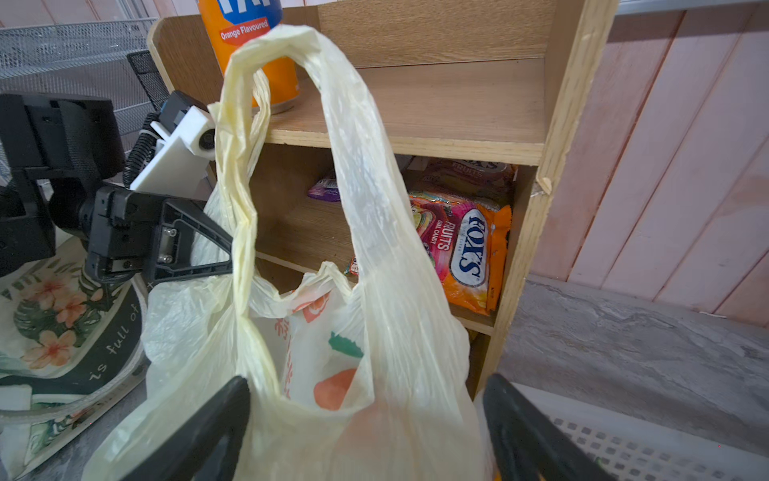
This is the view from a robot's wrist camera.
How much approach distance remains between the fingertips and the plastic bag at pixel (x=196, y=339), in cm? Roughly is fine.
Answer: 8 centimeters forward.
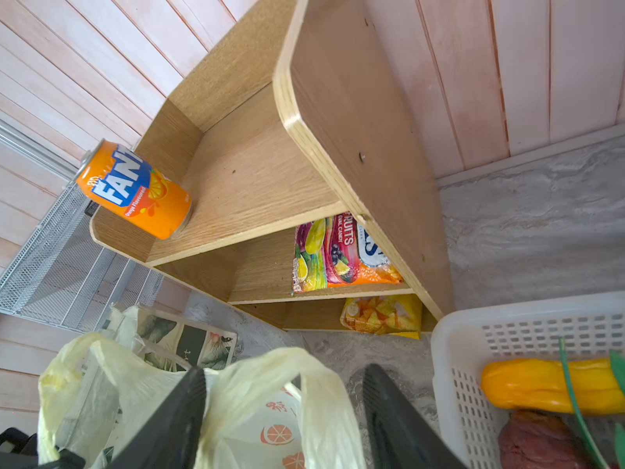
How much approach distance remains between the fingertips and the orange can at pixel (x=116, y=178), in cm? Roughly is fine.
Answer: 20 centimeters forward.
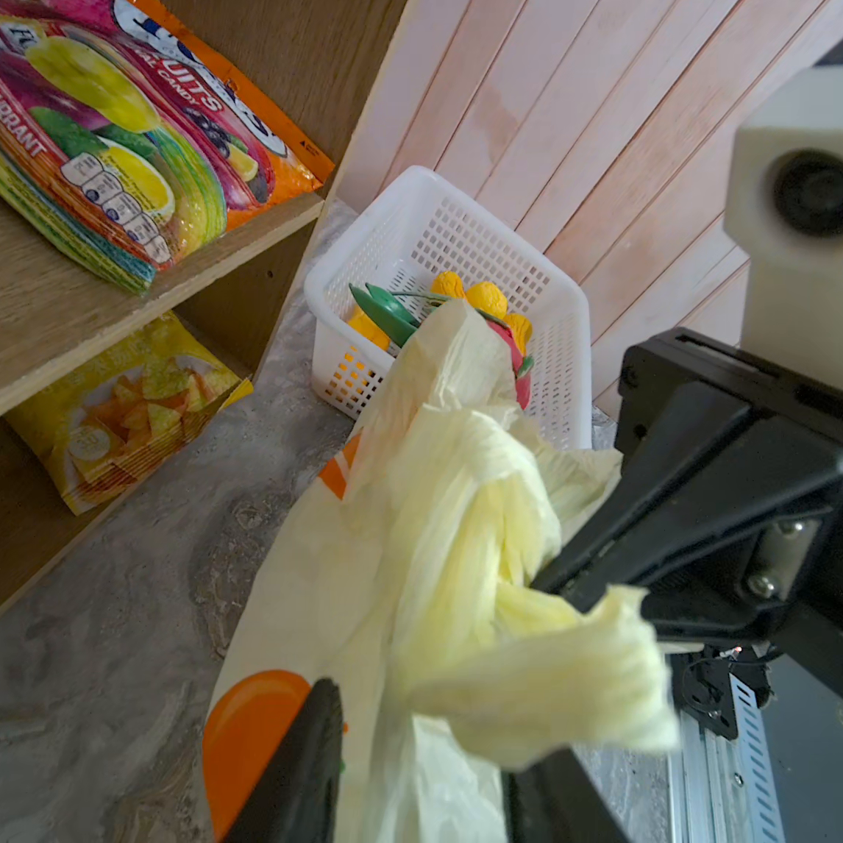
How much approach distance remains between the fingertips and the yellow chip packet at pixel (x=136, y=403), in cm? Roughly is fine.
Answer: 22 centimeters forward.
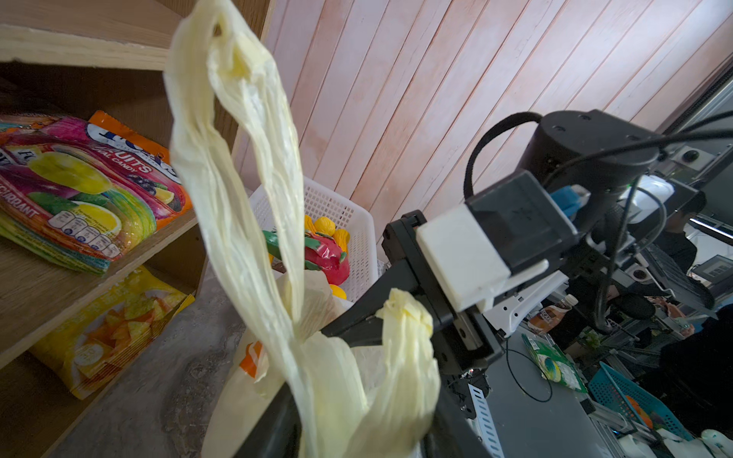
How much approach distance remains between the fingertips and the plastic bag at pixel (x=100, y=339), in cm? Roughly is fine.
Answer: 14 centimeters forward.
